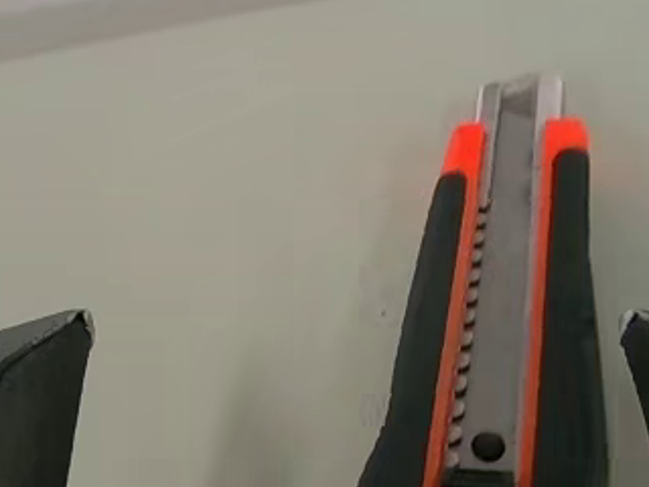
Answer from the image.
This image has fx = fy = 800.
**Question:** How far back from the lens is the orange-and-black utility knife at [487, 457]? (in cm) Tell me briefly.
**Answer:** 12.2cm or so.

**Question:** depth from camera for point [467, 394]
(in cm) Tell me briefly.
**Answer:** 12.8cm, roughly.

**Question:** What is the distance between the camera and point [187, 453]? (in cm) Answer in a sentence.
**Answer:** Point [187, 453] sits about 15.0cm away.

